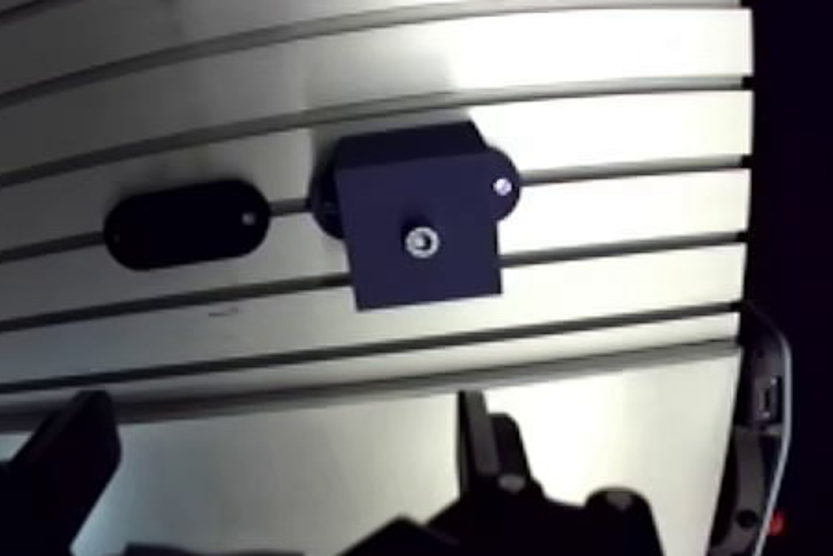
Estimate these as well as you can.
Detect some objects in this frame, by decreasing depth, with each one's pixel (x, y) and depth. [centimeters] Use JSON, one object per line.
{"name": "black oval plate", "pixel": [191, 224], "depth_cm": 39.1}
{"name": "dark blue square block", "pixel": [423, 229], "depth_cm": 33.2}

